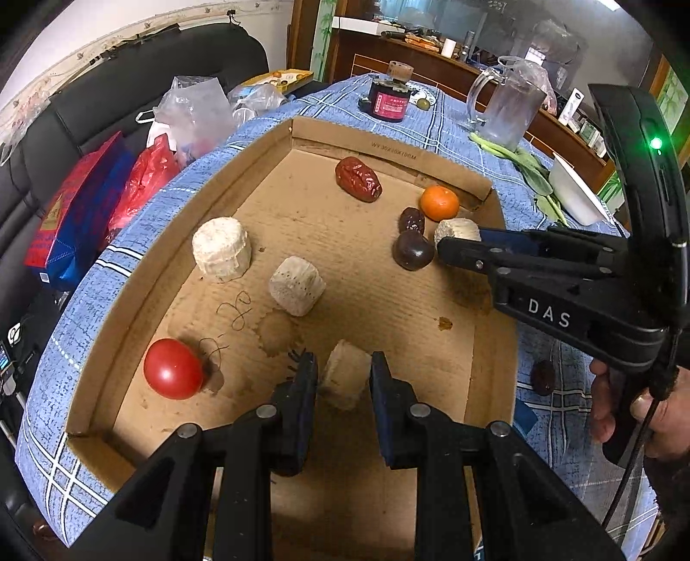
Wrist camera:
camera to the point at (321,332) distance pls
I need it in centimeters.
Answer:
14.5 cm
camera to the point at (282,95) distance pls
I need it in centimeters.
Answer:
73.1 cm
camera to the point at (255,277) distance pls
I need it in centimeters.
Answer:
15.7 cm
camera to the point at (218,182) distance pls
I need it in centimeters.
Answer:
15.6 cm
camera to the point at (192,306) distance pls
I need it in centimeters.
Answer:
14.0 cm
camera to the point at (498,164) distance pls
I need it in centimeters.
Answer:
31.7 cm
